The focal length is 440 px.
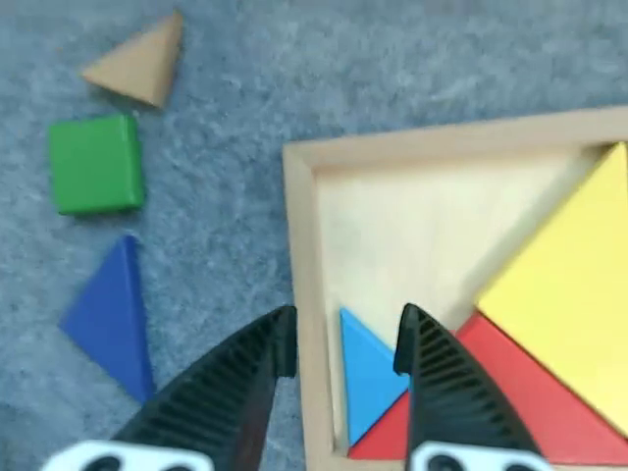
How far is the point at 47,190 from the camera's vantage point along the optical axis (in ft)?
0.610

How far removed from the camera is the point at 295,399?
0.553 feet

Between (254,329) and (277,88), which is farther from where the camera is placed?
(277,88)

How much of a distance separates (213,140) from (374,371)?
0.345 ft

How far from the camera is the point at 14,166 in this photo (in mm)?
188

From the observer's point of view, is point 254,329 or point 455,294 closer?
point 254,329

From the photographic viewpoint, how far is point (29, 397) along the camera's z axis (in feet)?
0.621

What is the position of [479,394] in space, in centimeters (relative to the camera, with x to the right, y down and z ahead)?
(3.1, 3.3, 9.1)

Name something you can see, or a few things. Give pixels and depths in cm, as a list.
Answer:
- light blue triangle [365, 373]: 15.4 cm
- square wooden tray [299, 246]: 16.1 cm
- yellow triangle [564, 285]: 14.2 cm

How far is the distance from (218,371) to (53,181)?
0.126m

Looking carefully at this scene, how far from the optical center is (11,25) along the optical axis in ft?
0.612

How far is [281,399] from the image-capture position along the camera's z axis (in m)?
0.170

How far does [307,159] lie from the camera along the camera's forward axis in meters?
0.159

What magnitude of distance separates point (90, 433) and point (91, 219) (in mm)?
89

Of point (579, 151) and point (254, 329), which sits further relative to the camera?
point (579, 151)

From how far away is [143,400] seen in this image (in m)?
0.172

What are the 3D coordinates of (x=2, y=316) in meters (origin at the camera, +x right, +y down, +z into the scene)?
(-0.140, 0.035, 0.191)

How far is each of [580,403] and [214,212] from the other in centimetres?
14.3
